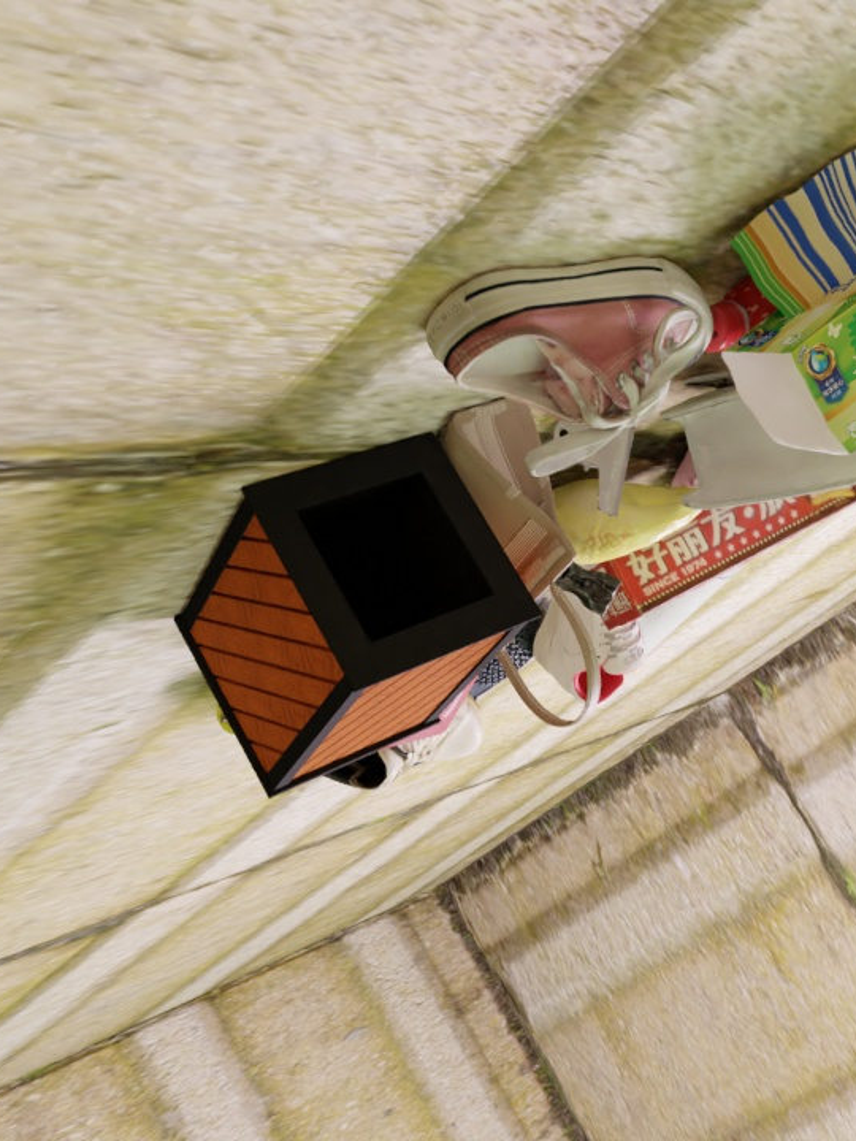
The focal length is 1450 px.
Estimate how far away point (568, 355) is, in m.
0.804
